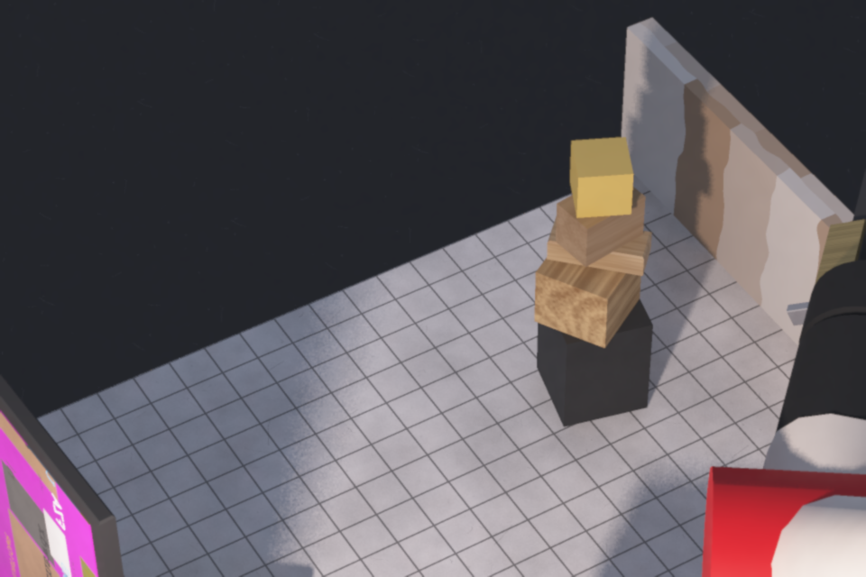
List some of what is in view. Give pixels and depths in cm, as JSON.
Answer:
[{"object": "block", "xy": [597, 230], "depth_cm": 162.3}]

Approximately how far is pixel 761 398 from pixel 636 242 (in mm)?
160

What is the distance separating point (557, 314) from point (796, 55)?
1.691 metres

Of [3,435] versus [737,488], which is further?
[737,488]

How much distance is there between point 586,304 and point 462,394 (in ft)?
0.439

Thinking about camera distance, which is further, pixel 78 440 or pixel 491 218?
pixel 491 218

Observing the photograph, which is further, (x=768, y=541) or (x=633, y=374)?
(x=633, y=374)

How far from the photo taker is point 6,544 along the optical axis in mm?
1283

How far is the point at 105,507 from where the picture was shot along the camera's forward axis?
1139 mm

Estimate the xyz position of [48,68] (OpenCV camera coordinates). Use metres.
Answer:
(-0.463, -0.265, 3.291)

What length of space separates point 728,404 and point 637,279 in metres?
0.116

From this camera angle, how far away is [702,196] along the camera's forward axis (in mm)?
1816

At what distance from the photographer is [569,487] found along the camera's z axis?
1692 mm

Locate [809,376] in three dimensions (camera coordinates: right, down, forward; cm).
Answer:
(19.0, 4.4, 138.1)

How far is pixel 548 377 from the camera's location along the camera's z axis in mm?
1738

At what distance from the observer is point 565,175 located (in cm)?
315.1

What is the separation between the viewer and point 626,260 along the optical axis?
164.7 centimetres

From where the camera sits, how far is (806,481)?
1.309m
